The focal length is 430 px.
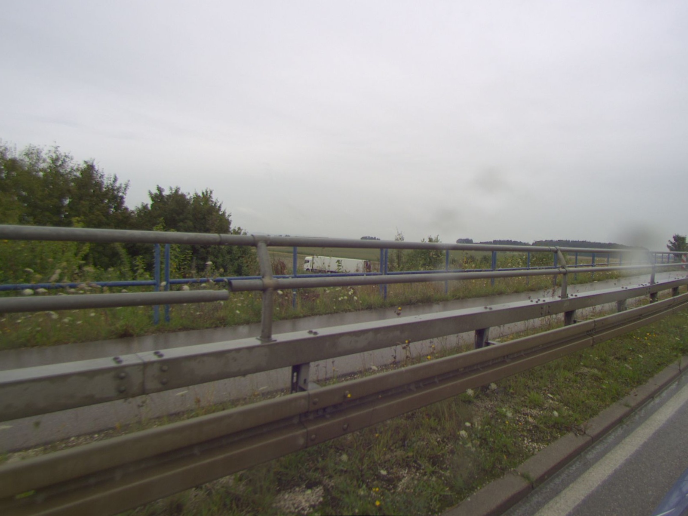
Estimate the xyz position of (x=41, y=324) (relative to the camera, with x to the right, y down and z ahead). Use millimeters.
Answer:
(-3283, 690, 4803)

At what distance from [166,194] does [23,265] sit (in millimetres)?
14616

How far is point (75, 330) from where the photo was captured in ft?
16.6

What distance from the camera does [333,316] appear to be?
7113 mm

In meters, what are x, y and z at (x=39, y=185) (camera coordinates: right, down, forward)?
(-14.26, -3.26, 20.67)

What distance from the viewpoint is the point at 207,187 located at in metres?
27.4

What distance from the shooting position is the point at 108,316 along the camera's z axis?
5.28 metres

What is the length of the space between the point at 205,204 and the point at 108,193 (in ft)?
16.8

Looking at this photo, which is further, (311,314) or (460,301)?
(460,301)

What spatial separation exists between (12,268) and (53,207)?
1123 centimetres

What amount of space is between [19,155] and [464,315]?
24.7 meters

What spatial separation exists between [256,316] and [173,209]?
1932cm

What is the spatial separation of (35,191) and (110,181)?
11.7 feet

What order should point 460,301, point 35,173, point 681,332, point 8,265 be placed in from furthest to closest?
1. point 35,173
2. point 8,265
3. point 460,301
4. point 681,332

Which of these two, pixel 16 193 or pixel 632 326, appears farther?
pixel 16 193

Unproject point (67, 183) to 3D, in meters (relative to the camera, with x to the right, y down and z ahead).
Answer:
(-13.62, -3.53, 21.65)

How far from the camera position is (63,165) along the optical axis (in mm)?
21889

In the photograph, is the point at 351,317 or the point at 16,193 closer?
the point at 351,317

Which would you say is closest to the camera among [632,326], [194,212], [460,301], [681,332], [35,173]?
[632,326]

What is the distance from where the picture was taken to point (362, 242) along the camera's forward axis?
789 centimetres

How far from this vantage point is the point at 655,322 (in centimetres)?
709

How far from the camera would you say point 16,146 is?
22235 millimetres

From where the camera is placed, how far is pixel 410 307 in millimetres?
8228
